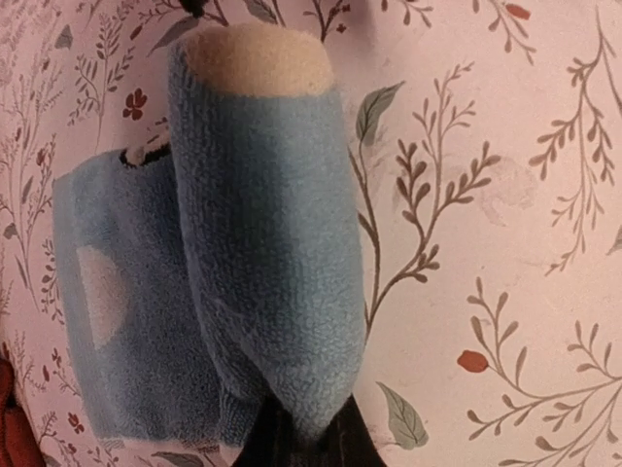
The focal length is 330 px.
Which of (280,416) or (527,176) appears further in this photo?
(527,176)

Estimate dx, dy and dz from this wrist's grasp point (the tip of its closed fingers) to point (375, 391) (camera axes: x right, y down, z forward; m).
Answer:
(0.023, 0.005, 0.011)

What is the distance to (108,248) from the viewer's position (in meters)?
0.119

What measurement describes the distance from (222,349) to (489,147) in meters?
0.103

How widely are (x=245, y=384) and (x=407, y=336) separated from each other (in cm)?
5.5

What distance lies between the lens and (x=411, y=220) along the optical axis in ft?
0.341

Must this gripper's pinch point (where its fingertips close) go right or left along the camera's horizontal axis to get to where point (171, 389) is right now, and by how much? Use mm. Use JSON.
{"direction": "left", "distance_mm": 53}

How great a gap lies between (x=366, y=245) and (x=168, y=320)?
7.6 cm

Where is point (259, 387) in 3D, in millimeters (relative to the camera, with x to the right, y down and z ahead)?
(-13, 42, 79)

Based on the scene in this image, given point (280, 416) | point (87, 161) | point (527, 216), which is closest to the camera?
point (280, 416)

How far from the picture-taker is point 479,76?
98mm

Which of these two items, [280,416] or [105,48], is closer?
[280,416]

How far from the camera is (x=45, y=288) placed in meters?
0.157

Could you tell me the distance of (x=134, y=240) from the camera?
113 mm

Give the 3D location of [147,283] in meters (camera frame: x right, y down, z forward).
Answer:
(-0.060, 0.020, 0.113)

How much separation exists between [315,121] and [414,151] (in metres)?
0.045

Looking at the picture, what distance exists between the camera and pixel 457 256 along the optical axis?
0.099 meters

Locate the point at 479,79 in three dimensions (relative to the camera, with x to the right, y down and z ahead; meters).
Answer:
(0.060, -0.052, 0.098)

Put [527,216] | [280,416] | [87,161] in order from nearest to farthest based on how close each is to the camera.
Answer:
1. [280,416]
2. [527,216]
3. [87,161]

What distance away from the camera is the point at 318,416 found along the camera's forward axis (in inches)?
2.74

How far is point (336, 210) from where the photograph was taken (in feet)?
0.254

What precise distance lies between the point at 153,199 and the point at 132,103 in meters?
0.066

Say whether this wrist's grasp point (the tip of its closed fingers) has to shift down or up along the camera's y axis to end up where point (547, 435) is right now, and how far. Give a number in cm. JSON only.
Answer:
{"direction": "down", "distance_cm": 2.6}

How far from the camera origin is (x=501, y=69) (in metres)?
0.095

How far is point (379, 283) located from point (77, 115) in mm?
184

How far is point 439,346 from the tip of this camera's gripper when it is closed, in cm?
4.6

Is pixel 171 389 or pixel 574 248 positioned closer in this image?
pixel 574 248
